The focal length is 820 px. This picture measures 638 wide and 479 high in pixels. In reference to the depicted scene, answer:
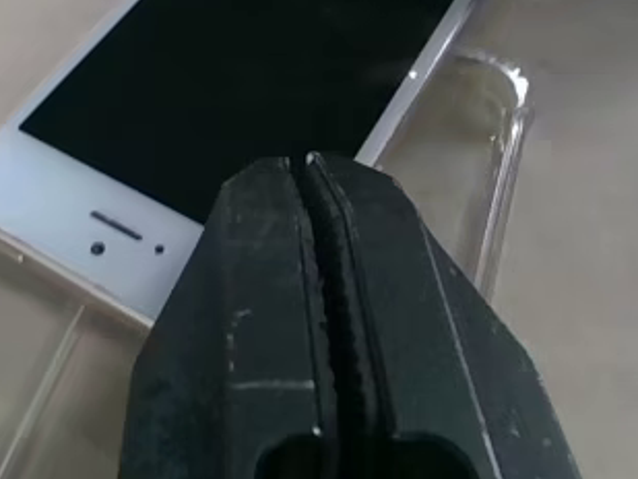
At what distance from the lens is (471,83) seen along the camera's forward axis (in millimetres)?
146

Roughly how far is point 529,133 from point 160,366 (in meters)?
0.093

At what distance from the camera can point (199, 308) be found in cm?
6.7

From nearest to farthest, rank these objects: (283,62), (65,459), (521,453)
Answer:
(521,453), (65,459), (283,62)

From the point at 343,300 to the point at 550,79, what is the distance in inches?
3.67

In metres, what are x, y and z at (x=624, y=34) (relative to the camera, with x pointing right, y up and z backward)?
(0.056, 0.038, -0.153)

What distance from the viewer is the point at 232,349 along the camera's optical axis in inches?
2.47

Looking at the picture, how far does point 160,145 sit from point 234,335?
67 millimetres

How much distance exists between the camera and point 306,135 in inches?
5.02

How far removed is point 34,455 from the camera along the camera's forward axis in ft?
0.353

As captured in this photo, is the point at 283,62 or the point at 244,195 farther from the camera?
the point at 283,62

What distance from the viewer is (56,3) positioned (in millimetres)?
155

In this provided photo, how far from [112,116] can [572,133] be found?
7.6cm

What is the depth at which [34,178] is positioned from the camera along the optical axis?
0.399ft

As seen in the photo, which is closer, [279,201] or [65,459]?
[279,201]

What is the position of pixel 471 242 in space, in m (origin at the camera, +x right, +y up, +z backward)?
(0.023, 0.000, -0.128)

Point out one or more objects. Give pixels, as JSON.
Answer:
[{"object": "clear plastic phone case", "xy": [480, 164]}]

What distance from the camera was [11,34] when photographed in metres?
0.149
